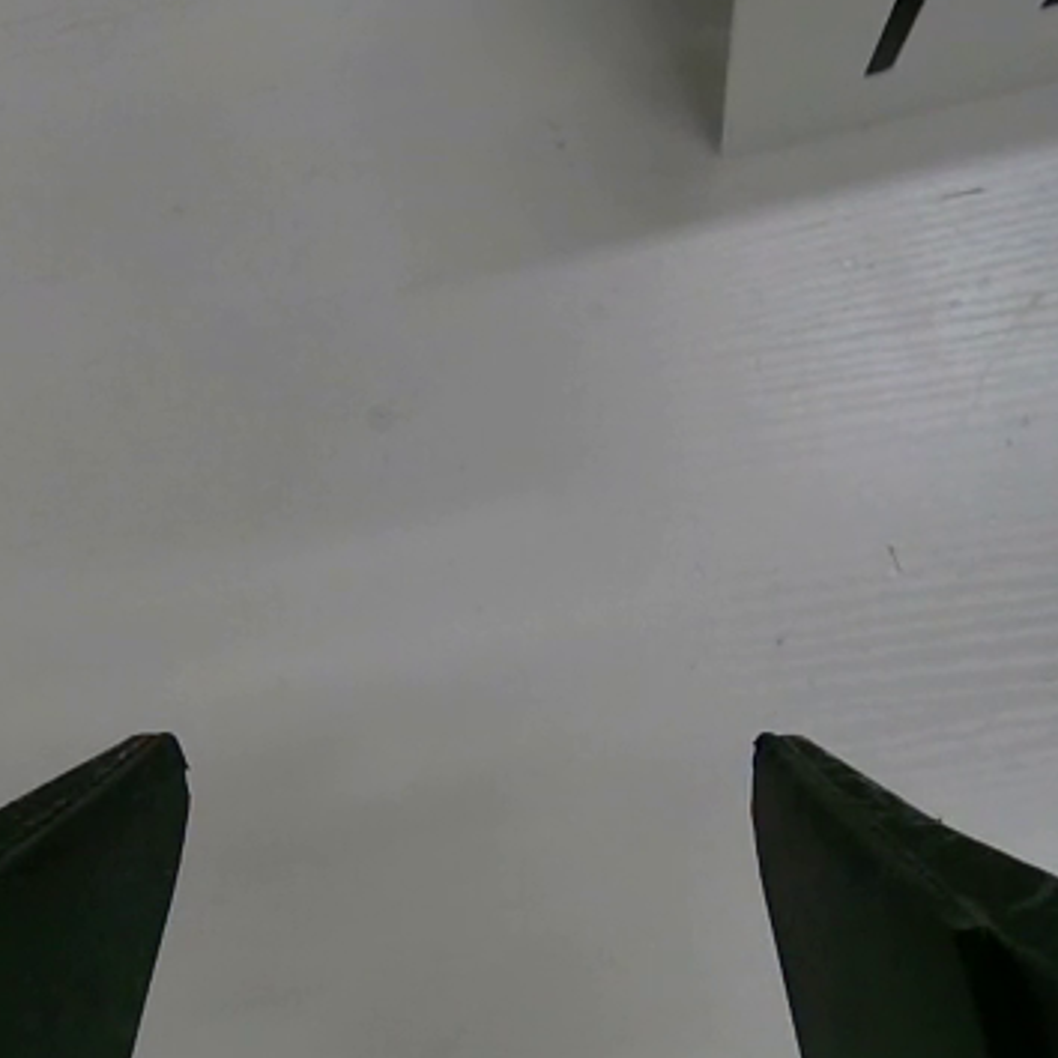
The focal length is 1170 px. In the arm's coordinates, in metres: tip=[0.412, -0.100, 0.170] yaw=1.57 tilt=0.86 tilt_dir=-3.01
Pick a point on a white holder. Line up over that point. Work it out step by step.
White holder: at (1038, 22)
Going straight down, the gripper lands at: (577, 670)
Gap right in the picture ≈ 0.098 m
Gap up in the picture ≈ 0.132 m
Picture right, in the arm's axes = (cos(yaw), sin(yaw)) = (cos(1.57), sin(1.57)) = (0.001, 1.000)
Picture up, in the arm's axes = (-sin(yaw), cos(yaw)) = (-1.000, 0.001)
Move = gap right · picture right + gap up · picture up = 0.098 · (0.001, 1.000) + 0.132 · (-1.000, 0.001) = (-0.132, 0.098) m
New position = tip + move = (0.412, -0.100) + (-0.132, 0.098) = (0.280, -0.002) m
Distance to move = √((-0.132)² + 0.098²) = 0.164 m
Lined up before the move (within 0.02 m)? 0.164 ≥ 0.02, so no
